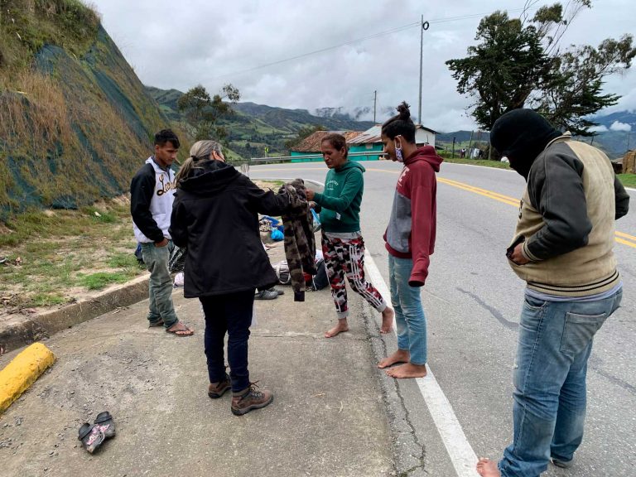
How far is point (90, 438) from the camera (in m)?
2.604
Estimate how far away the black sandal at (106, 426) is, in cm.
272.5
